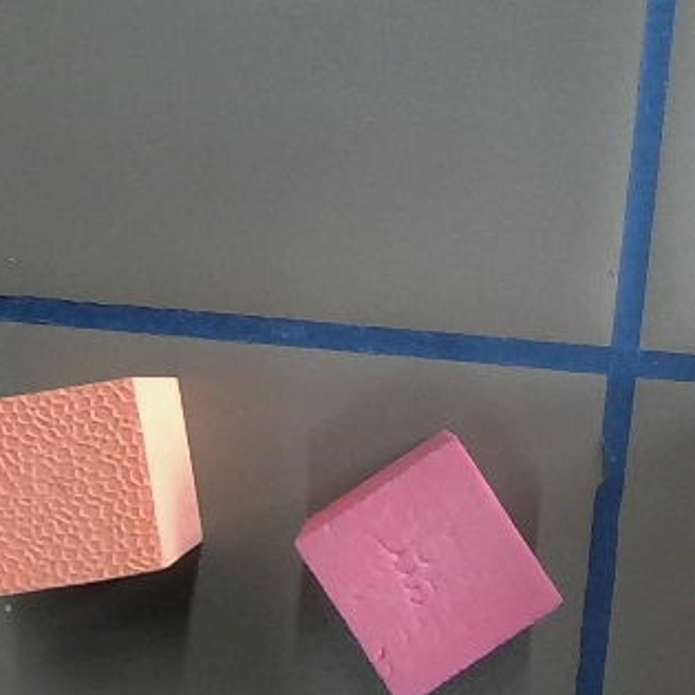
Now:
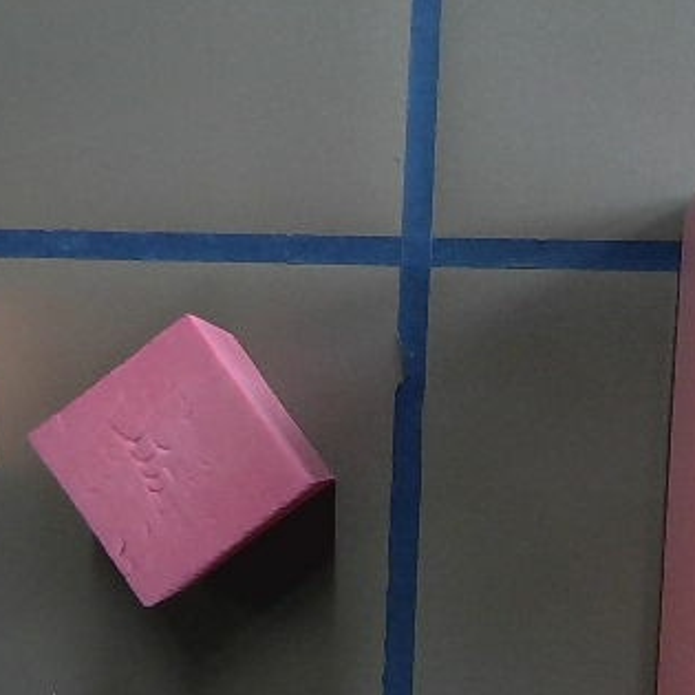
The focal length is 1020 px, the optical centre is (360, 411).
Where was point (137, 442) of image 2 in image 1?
[401, 555]
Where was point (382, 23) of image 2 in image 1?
[606, 143]
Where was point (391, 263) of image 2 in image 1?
[599, 371]
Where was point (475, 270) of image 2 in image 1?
[678, 385]
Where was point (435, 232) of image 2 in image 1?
[643, 345]
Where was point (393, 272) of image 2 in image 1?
[600, 379]
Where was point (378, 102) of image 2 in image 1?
[597, 219]
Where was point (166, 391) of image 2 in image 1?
[430, 509]
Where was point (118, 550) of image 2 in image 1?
[377, 655]
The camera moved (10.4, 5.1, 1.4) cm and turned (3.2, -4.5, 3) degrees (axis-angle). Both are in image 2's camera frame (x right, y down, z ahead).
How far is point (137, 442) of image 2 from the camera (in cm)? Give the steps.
Match in image 1: (401, 555)
Lens distortion: small
Corrected for the turn = (401, 555) rotated by (-3.2, 4.5, -3) degrees = (492, 610)
Disparity in x = 492 − 137 = 355 px
Pixels from centre = 492 − 360 = 132 px
Depth = (focal length × move right − pixels from centre × move ahead) / disparity = (1020 × 10.4 − 132 × 1.4) / 355 = (10608 − 184.8) / 355 = 10423.2 / 355 = 29.4 cm
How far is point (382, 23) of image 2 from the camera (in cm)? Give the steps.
Match in image 1: (606, 143)
Lens distortion: small
Corrected for the turn = (606, 143) rotated by (-3.2, 4.5, -3) degrees = (675, 183)
Disparity in x = 675 − 382 = 293 px
Pixels from centre = 675 − 360 = 315 px
Depth = (focal length × move right − pixels from centre × move ahead) / disparity = (1020 × 10.4 − 315 × 1.4) / 293 = (10608 − 441) / 293 = 10167 / 293 = 34.7 cm
